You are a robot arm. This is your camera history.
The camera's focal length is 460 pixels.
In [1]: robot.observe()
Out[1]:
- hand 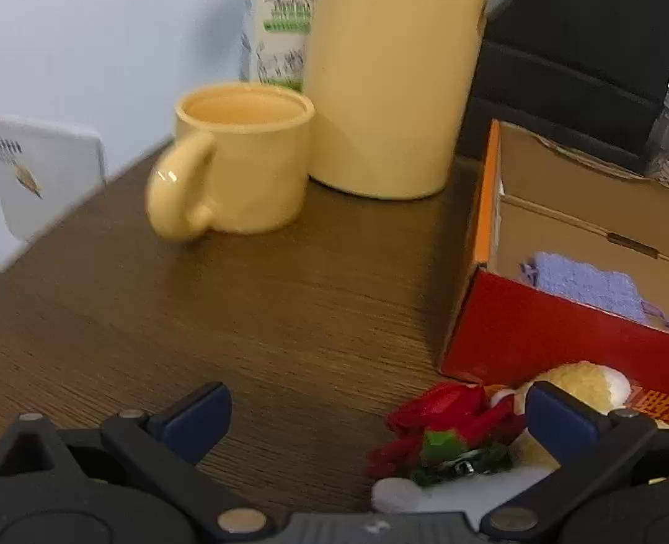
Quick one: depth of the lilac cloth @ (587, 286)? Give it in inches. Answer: 11.4
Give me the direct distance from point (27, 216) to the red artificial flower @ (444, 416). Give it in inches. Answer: 45.4
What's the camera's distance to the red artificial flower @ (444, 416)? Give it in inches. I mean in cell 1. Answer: 5.8
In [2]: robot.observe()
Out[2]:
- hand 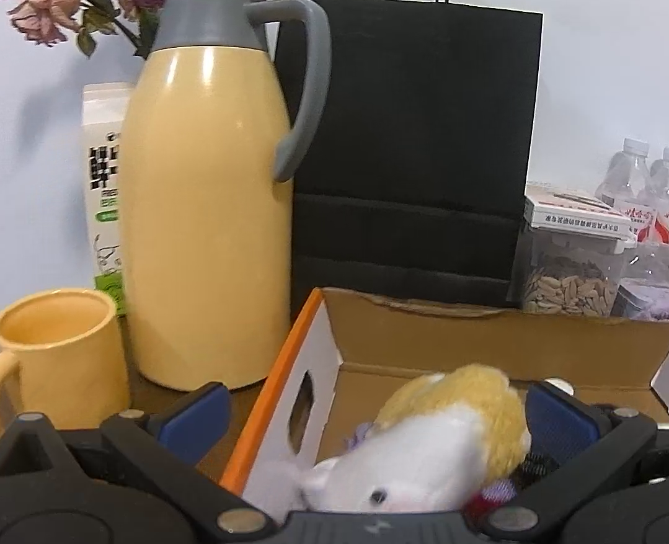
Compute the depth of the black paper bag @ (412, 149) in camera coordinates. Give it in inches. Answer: 16.6
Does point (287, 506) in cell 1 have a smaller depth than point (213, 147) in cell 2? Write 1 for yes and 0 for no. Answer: 1
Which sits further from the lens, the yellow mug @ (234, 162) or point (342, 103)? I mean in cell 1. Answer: point (342, 103)
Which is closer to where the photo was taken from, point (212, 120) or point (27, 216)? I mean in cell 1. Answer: point (212, 120)
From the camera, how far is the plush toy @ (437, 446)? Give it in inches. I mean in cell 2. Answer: 7.3
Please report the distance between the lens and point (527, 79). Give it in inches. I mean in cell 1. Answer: 16.3
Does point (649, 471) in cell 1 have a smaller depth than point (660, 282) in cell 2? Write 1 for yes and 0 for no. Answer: 1
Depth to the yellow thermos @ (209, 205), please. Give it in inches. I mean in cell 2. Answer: 11.7
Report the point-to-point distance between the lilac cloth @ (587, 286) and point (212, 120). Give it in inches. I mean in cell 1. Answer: 11.6
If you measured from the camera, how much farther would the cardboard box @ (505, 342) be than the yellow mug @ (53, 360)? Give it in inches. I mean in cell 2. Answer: 4.4
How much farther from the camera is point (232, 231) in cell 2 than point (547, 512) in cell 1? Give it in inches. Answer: 9.9
